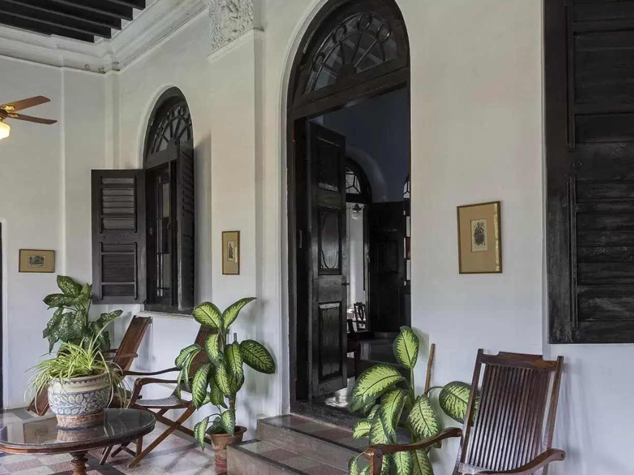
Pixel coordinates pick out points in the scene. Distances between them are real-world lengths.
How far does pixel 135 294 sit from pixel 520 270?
5.27 metres

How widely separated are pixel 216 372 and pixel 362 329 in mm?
4831

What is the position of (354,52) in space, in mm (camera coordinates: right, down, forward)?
(289, -1428, 4689)

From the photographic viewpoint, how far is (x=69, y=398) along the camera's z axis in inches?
129

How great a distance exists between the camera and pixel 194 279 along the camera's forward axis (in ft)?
20.9

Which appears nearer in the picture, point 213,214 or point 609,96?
point 609,96

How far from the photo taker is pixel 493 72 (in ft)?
11.2

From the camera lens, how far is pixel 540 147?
3.19m

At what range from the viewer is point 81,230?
8036mm

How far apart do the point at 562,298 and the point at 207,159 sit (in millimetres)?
4306

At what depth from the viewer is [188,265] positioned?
246 inches

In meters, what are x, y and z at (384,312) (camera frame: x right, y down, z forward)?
(1.07, 1.19, 9.76)

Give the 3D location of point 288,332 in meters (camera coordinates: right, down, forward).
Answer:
(-0.25, 0.81, 5.24)

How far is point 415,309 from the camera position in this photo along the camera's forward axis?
3.93 m

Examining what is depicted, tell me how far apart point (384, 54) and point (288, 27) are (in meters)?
1.15

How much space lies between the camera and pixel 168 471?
504 cm

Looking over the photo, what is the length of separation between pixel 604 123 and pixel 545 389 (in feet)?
4.27

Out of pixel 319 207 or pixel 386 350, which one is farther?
pixel 386 350

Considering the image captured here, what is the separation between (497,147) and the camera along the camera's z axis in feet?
11.1

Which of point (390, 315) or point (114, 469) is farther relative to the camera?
point (390, 315)

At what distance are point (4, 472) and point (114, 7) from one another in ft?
16.5

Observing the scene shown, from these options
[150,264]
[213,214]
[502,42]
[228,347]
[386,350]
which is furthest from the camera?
[386,350]

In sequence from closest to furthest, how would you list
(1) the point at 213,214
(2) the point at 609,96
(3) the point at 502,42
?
1. (2) the point at 609,96
2. (3) the point at 502,42
3. (1) the point at 213,214
